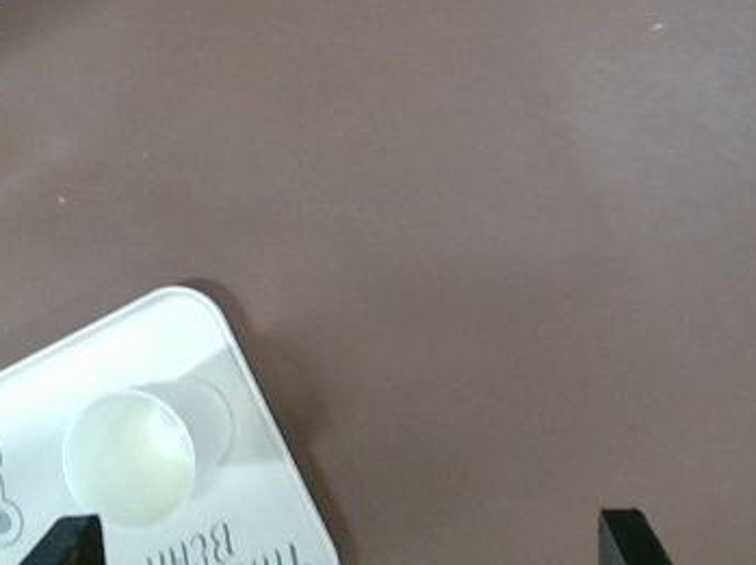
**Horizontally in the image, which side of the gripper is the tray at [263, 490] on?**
left

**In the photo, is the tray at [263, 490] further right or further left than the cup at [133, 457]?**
right

